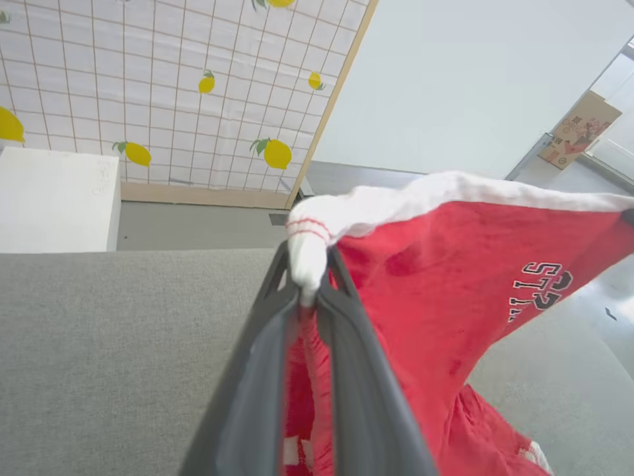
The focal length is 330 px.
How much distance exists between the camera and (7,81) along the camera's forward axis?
50.9cm

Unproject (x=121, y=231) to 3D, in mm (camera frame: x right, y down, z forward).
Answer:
(-475, -17, 748)

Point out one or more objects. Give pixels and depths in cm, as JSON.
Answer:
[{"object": "cardboard box", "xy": [579, 129], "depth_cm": 233.1}]

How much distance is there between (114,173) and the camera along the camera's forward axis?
2.161ft

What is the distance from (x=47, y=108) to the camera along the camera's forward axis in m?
0.567

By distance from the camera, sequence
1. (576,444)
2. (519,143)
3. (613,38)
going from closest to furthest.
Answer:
(576,444) → (613,38) → (519,143)

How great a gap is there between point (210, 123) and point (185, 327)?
0.550m

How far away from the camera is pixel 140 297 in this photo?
0.968 feet

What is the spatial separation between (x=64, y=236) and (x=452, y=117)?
1.223 m

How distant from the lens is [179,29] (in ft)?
1.795

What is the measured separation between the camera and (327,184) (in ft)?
3.866

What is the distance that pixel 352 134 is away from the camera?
1093 mm

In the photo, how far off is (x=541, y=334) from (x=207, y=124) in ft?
2.392

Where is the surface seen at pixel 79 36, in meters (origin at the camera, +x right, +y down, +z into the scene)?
(-0.409, -0.349, 0.500)

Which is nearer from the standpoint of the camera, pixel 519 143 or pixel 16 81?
pixel 16 81

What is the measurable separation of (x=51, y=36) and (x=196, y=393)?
628 mm

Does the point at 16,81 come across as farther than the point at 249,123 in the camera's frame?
No

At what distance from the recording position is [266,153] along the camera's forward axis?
81.4 cm
